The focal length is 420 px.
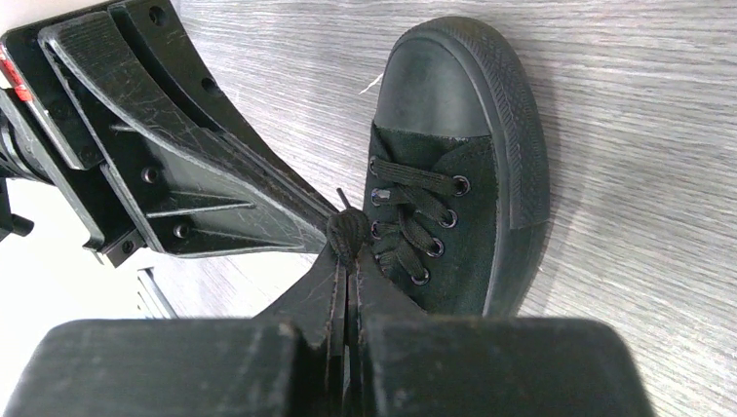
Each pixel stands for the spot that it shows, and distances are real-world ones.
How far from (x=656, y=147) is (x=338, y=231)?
125mm

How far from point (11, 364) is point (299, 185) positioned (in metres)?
0.754

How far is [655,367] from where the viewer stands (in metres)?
0.170

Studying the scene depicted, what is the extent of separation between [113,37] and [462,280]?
169 mm

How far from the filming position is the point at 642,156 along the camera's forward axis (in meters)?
0.165

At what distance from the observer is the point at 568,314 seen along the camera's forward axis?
0.631ft

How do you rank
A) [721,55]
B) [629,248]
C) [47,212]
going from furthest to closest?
[47,212] → [629,248] → [721,55]

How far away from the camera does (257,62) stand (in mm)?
366

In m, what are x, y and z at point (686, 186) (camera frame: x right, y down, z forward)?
(0.117, -0.008, 0.156)

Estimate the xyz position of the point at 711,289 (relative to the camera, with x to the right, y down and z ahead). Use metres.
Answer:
(0.123, 0.029, 0.154)

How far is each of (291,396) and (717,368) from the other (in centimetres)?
18.3

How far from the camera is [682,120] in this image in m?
0.155

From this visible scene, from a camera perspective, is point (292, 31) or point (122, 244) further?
point (292, 31)

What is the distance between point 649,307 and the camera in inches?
6.66

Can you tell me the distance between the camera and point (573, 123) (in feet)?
0.598

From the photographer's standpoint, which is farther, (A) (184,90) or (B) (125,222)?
(B) (125,222)

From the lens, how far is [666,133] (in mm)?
159

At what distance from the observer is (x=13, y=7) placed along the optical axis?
14.6 cm

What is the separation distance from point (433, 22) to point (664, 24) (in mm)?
86

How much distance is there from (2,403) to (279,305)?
844 millimetres

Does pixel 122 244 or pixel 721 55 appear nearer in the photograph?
pixel 721 55

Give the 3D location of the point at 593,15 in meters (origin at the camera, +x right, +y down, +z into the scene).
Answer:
(0.092, -0.079, 0.172)

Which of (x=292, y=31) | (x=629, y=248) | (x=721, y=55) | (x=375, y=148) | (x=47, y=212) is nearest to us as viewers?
(x=721, y=55)
